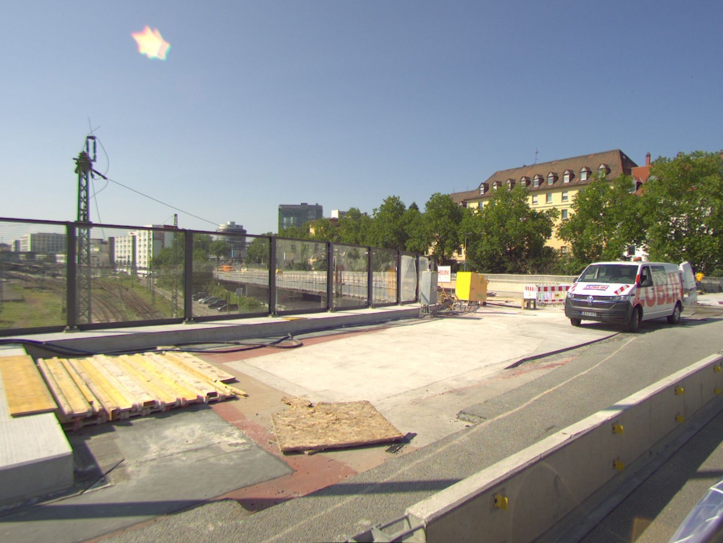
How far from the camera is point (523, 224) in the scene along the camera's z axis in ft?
235

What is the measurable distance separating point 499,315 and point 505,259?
60.3 m

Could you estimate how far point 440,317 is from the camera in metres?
14.1

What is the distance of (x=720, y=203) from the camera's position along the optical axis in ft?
158

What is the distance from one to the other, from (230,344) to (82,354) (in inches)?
92.3

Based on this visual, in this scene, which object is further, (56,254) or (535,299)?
(535,299)

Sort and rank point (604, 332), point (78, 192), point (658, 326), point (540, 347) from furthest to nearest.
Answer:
point (78, 192) > point (658, 326) > point (604, 332) > point (540, 347)

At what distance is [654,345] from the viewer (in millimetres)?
9359

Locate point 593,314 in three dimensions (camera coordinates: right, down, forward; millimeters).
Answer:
(6564, 1154, 12622)

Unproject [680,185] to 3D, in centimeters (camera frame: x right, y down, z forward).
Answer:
(3877, -1004, 5409)

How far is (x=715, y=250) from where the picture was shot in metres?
51.0

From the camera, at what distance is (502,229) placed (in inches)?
2818

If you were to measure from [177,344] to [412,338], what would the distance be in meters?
4.75

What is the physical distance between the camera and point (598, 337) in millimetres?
10955

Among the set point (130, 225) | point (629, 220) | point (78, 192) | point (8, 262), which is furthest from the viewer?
point (629, 220)

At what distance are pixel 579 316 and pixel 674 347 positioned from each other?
4.45m

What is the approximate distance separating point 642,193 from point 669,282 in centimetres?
5700

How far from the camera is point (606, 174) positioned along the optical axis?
6410 centimetres

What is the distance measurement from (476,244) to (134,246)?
237 feet

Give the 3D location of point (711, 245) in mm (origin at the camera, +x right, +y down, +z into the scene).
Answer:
(40214, -2889, 51306)

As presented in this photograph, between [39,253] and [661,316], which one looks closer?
[39,253]

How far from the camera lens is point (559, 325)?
526 inches

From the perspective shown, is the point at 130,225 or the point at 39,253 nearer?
the point at 39,253
